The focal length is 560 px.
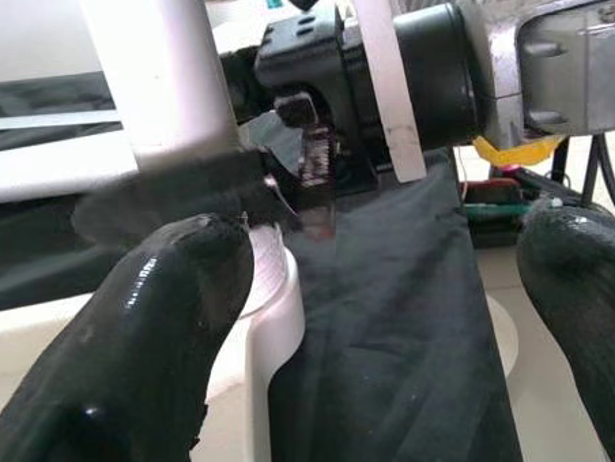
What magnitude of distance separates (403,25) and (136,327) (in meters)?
0.13

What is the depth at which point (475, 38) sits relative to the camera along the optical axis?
0.15 metres

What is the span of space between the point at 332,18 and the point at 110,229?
0.09m

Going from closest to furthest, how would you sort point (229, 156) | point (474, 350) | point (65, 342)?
point (65, 342) < point (229, 156) < point (474, 350)

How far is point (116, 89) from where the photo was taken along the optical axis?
150 millimetres

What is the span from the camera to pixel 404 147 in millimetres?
164

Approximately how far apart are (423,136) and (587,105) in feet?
0.15

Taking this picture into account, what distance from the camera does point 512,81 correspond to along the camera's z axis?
5.92 inches

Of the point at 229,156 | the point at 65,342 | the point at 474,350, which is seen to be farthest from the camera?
the point at 474,350

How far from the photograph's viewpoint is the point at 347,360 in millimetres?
238

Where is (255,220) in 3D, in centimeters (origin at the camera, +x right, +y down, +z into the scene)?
(-1.4, -0.3, 15.3)

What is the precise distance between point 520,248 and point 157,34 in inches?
4.03

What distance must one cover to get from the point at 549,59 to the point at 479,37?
0.02m

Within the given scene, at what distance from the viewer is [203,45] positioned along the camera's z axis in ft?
0.48

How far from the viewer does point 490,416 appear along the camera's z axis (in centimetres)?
20.5

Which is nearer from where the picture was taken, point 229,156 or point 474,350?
point 229,156

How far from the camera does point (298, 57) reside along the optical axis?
156 mm

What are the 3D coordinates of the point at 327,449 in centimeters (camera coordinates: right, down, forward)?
(0.8, 8.0, 20.6)

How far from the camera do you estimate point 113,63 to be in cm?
14.7

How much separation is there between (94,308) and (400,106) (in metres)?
0.11

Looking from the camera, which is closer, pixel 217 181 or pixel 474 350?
pixel 217 181

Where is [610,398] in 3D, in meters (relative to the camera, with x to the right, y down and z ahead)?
(0.041, 0.023, 0.073)

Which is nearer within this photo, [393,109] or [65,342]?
[65,342]
